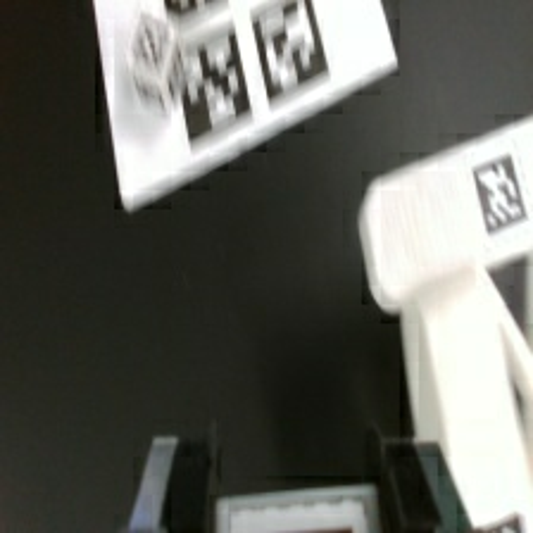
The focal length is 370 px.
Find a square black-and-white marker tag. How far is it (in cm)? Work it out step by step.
Position in the image: (191, 86)
Endpoints: (108, 105), (395, 66)
Size in pixels = √((395 − 108)² + (105 − 66)²) = 290 px
Actual size ≈ 21.5 cm
Distance = focal length × actual size / size in pixels = 370 × 21.5 / 290 = 27.4 cm
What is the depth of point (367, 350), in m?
0.252
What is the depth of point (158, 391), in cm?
24.8
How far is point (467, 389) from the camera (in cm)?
15.9
